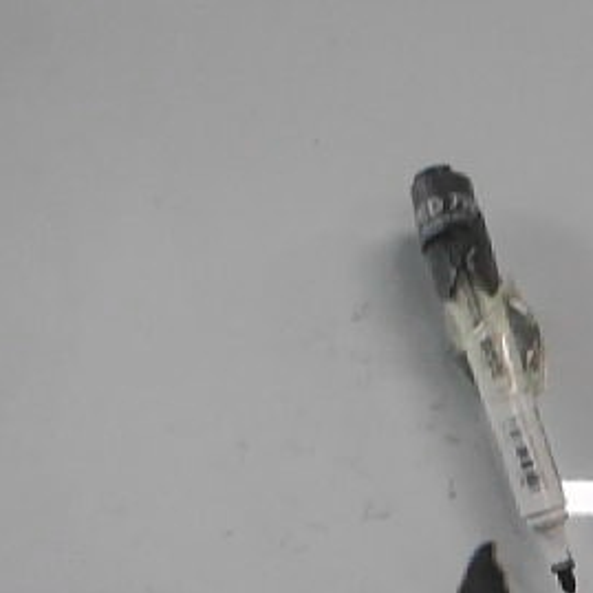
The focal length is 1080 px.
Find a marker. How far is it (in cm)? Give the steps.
Location: (492, 331)
Endpoints: (427, 171), (568, 516)
Span in the image = sqrt((568 - 427)^2 + (516 - 171)^2) = 373 px
Physical span: about 11.2 cm
Depth = focal length * physical span / span in the image = 1080 * 11.2 / 373 = 32.4 cm
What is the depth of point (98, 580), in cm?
34.0
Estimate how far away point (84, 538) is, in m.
0.341
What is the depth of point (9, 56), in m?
0.358
